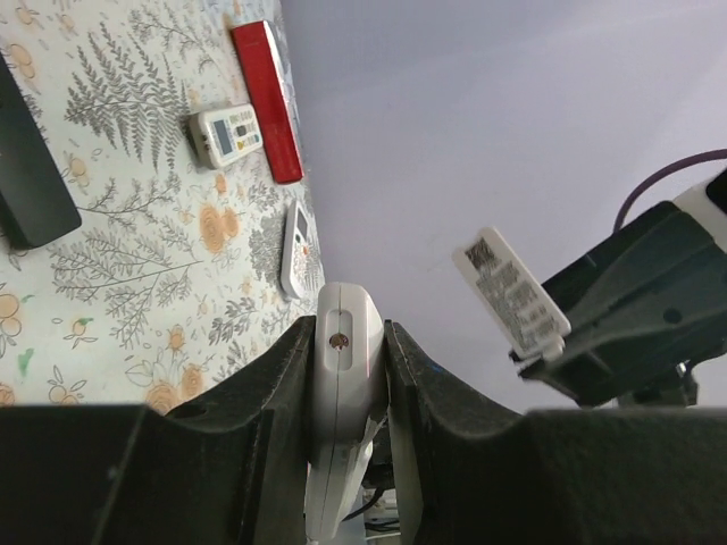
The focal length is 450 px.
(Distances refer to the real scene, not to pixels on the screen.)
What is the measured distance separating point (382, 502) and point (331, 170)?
0.603 metres

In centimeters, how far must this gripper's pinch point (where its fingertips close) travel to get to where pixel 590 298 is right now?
12.2

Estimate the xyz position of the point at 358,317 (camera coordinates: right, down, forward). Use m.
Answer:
(0.001, 0.011, 0.123)

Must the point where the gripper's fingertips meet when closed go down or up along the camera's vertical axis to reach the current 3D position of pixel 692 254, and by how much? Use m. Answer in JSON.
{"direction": "up", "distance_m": 0.028}

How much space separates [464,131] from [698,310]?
0.615 metres

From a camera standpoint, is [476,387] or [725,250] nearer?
[725,250]

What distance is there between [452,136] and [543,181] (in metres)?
0.169

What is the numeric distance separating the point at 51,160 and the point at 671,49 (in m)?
0.848

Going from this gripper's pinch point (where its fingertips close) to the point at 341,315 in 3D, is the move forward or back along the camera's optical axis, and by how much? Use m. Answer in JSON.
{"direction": "back", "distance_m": 0.026}

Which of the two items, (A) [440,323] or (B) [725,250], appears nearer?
(B) [725,250]

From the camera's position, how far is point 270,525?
0.074m

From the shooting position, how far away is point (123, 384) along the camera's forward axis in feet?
0.875

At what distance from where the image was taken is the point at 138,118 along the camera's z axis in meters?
0.318

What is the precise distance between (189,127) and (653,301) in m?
0.367

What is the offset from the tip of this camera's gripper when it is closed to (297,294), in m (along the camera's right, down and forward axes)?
(-0.070, 0.004, 0.407)

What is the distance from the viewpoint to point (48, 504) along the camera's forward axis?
0.030m

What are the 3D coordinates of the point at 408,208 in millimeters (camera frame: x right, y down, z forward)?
(95, -120, 787)

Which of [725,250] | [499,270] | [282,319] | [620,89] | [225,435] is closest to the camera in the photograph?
[225,435]

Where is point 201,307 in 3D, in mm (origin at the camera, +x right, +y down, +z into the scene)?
(-127, 25, 368)

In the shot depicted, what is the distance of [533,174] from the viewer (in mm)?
743

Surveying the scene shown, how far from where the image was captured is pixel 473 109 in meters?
0.751

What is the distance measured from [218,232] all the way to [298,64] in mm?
511

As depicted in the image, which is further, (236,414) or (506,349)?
(506,349)

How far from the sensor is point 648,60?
2.274 feet

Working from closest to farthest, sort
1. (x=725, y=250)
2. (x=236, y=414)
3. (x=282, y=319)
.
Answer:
(x=236, y=414) → (x=725, y=250) → (x=282, y=319)

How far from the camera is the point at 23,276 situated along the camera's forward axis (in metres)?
0.212

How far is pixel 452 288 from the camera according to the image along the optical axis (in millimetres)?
788
